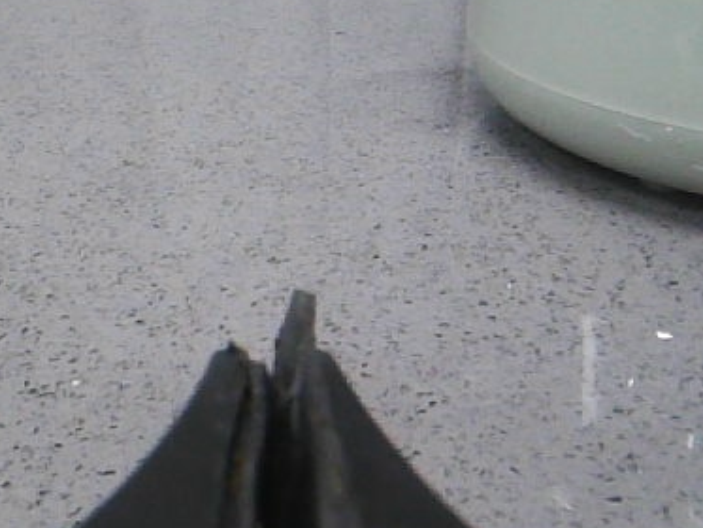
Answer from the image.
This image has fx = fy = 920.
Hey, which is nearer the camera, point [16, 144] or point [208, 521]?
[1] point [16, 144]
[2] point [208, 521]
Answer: [2] point [208, 521]
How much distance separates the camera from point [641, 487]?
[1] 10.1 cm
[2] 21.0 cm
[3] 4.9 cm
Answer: [2] 21.0 cm
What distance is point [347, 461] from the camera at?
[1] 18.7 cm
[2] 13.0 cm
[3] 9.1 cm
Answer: [3] 9.1 cm
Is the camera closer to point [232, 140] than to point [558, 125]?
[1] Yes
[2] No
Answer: [2] No
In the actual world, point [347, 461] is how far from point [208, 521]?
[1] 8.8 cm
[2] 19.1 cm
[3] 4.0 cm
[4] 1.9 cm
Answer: [4] 1.9 cm
